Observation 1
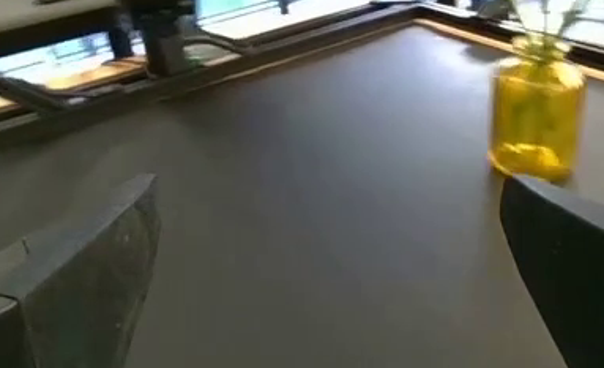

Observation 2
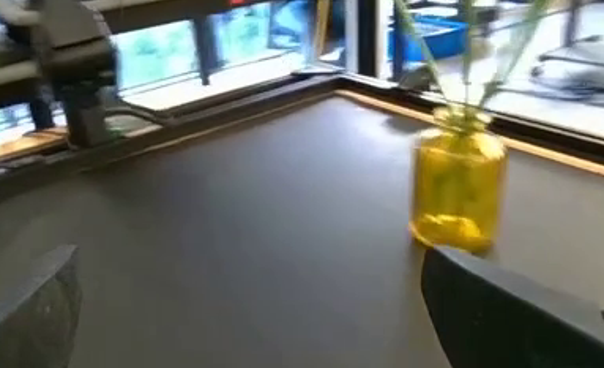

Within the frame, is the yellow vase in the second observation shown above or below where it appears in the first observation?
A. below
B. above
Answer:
A
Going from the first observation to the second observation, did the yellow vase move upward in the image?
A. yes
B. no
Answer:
B
